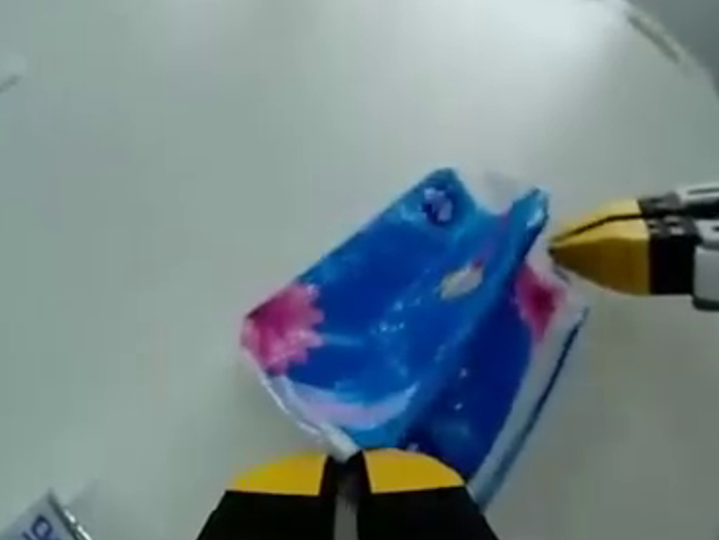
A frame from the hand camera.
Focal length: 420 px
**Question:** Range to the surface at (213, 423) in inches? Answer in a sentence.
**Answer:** The estimated depth of the surface at (213, 423) from the camera is 5.2 inches.

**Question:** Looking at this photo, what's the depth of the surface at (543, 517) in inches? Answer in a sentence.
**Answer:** In camera coordinates, the surface at (543, 517) has a depth of 5.5 inches.

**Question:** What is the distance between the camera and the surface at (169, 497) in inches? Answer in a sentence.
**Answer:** As far as I can tell, the surface at (169, 497) is 4.5 inches from the camera.

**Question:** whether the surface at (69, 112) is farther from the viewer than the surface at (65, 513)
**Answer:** yes

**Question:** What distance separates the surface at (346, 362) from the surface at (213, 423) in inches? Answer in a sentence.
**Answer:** The straight-line distance between the surface at (346, 362) and the surface at (213, 423) is 2.0 inches.

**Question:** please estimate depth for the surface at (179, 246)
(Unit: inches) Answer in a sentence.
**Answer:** In camera coordinates, the surface at (179, 246) has a depth of 6.3 inches.

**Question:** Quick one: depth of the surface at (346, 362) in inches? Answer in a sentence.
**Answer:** The distance from the camera to the surface at (346, 362) is 5.5 inches.

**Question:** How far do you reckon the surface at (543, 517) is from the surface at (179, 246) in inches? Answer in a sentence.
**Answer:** The surface at (543, 517) and the surface at (179, 246) are 7.5 inches apart.

